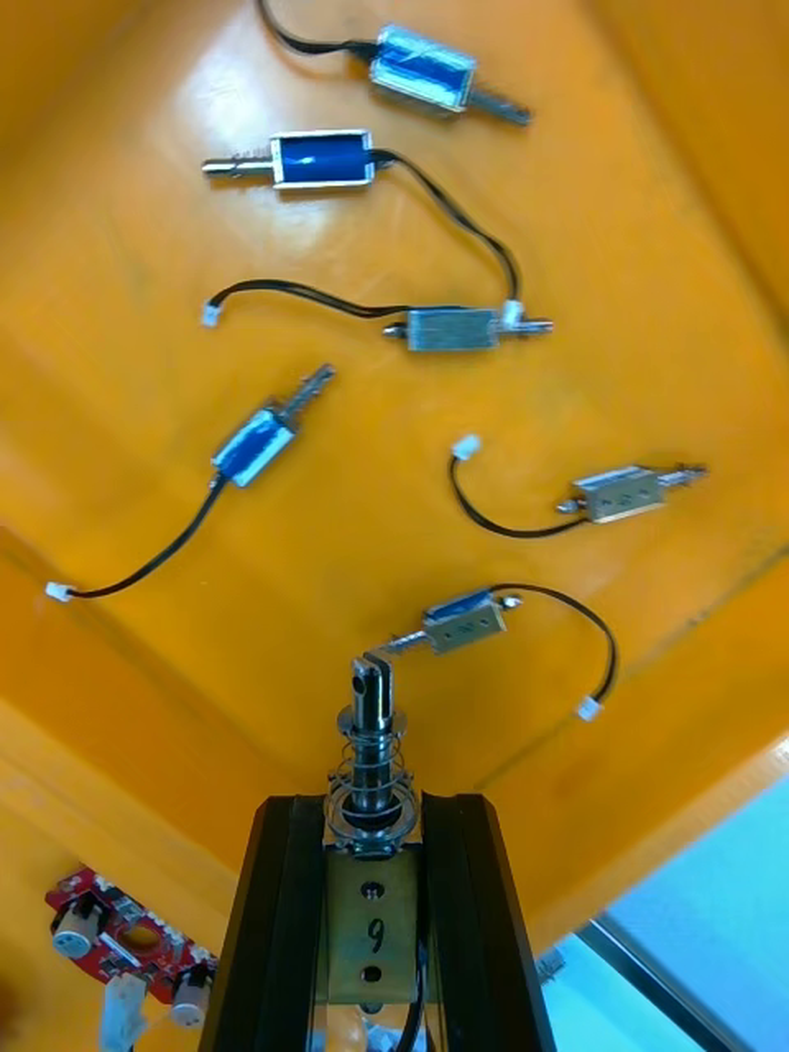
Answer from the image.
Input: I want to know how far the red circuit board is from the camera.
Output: The depth is 29.0 cm.
